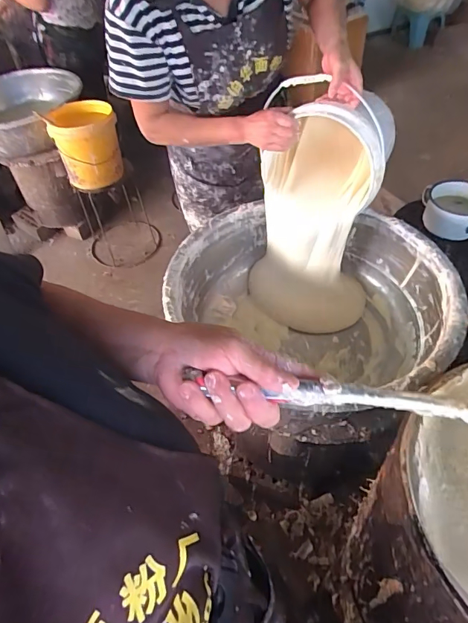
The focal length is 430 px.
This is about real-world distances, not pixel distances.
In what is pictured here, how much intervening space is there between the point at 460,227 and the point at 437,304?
284mm

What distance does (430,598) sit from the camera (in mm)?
474

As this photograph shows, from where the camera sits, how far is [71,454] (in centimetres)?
24.0

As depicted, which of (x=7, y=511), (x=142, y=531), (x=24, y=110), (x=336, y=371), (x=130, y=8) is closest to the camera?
(x=7, y=511)

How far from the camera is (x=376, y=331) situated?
3.432 ft

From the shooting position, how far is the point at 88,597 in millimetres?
232

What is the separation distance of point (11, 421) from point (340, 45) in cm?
87.7

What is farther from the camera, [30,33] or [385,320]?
[30,33]

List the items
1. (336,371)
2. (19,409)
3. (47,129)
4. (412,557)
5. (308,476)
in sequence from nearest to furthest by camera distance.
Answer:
(19,409) → (412,557) → (336,371) → (308,476) → (47,129)

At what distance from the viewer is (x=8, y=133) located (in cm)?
163.8

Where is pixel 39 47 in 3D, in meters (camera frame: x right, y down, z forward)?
(-0.927, -1.252, 1.973)

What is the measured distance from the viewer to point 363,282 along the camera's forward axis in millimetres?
1091

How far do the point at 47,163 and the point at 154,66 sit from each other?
1.17 m

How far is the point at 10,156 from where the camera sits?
1739 mm

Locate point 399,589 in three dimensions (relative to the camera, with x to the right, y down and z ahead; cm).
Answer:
(20.4, 34.5, 54.4)

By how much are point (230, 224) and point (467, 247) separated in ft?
1.99

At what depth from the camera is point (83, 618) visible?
0.23 metres

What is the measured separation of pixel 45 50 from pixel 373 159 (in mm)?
1844

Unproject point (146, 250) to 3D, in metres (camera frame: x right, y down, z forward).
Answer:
(-0.435, -0.298, 2.081)

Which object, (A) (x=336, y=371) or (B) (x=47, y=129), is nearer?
(A) (x=336, y=371)

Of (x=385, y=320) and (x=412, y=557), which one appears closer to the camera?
(x=412, y=557)

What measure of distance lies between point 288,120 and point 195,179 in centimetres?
38.7

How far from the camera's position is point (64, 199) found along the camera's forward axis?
1.95 meters
